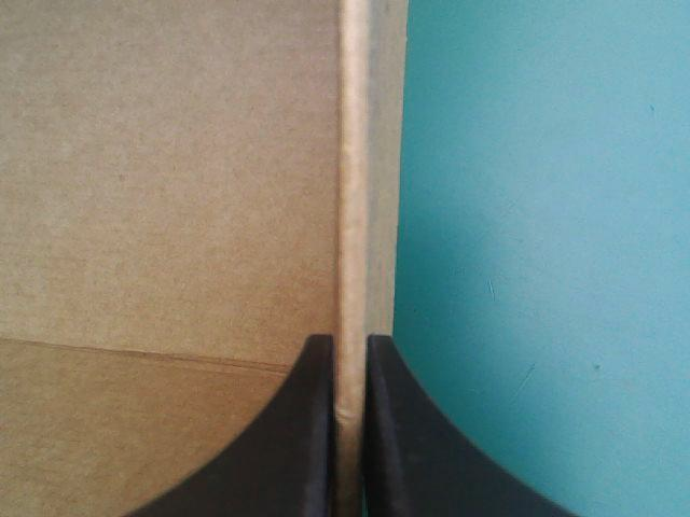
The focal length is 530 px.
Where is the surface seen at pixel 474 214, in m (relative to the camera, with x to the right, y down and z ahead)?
(0.091, -0.013, 0.368)

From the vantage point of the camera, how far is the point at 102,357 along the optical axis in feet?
0.664

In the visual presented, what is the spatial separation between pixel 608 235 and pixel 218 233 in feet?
0.861

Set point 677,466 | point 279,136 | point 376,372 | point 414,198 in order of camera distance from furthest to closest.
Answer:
point 414,198, point 677,466, point 279,136, point 376,372

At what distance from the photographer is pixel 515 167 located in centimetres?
36.7

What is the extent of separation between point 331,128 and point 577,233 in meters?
0.237

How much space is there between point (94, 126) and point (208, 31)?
5.6 cm

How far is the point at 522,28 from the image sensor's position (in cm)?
38.8

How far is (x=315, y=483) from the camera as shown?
6.6 centimetres

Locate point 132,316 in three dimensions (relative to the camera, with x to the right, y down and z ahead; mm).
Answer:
(-80, 31, 201)

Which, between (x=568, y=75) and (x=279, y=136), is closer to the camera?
(x=279, y=136)

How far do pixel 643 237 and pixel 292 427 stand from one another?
12.61 inches

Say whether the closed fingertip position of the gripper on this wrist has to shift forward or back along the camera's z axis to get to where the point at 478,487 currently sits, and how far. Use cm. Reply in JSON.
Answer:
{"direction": "back", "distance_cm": 5.7}

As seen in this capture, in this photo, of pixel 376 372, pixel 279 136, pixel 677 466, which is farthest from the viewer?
pixel 677 466

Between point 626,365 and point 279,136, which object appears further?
point 626,365

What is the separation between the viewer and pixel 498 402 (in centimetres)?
33.8

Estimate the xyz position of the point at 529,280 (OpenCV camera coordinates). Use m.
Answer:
(0.121, 0.031, 0.348)

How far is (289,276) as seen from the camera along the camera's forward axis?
0.183 meters

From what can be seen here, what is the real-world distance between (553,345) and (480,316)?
4.7 cm

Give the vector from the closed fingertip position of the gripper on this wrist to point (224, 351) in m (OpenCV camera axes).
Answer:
(-0.045, 0.011, 0.072)

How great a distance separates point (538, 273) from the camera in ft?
1.141

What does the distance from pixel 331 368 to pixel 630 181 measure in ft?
1.019

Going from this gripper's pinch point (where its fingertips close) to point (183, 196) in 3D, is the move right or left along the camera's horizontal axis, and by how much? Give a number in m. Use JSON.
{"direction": "left", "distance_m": 0.057}

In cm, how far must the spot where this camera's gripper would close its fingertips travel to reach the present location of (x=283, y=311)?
6.8

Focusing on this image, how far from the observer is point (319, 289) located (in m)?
0.183

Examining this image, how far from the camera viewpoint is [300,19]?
166mm
